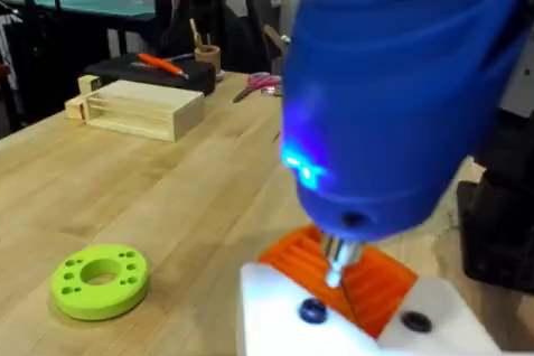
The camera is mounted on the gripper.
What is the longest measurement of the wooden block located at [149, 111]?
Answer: Around 21.1 cm
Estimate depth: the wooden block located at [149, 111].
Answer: Around 68.9 cm
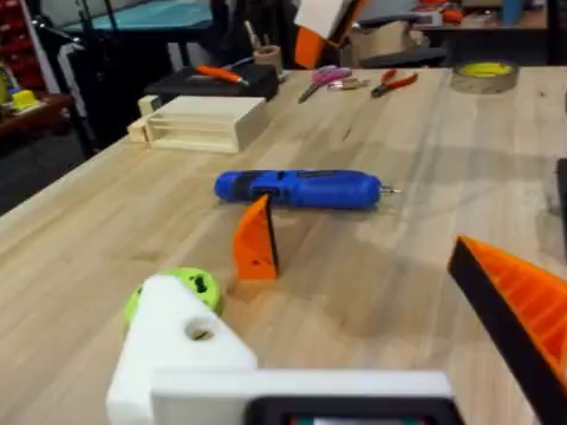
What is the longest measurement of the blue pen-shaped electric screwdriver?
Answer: Around 22.3 cm
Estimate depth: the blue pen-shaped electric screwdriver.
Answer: Around 48.2 cm
